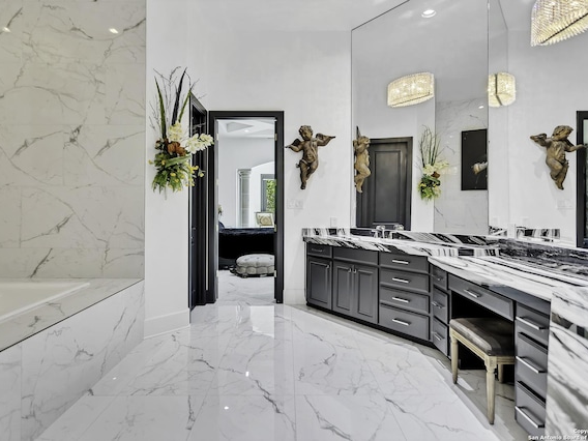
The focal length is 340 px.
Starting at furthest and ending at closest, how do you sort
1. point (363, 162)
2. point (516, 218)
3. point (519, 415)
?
point (363, 162) > point (516, 218) > point (519, 415)

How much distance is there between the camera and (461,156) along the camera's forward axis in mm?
3066

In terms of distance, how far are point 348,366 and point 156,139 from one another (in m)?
2.48

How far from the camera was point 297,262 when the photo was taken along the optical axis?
165 inches

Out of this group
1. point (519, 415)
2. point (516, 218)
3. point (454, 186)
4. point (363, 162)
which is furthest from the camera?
point (363, 162)

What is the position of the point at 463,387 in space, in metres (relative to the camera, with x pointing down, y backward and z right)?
(1.08, -2.25, 1.09)

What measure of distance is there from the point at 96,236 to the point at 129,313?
743 mm

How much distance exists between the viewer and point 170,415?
1.86m

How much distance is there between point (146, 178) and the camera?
9.55ft

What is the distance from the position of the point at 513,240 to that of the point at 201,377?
8.19 feet

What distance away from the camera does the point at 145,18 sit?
2.89 metres

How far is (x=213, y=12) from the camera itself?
3812 millimetres

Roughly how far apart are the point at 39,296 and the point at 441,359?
308 centimetres

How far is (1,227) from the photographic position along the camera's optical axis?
285 cm

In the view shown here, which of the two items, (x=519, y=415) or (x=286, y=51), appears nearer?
(x=519, y=415)

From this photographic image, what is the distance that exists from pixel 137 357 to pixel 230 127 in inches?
276

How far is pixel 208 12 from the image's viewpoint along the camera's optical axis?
12.5ft

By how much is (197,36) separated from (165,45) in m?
0.75

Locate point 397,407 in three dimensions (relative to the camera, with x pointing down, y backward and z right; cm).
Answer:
(107, -199, 59)

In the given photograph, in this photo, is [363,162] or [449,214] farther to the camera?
[363,162]

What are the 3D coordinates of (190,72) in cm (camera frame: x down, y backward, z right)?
(-156, -361, -109)

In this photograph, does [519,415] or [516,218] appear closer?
[519,415]

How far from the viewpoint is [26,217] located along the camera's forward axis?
9.36 feet
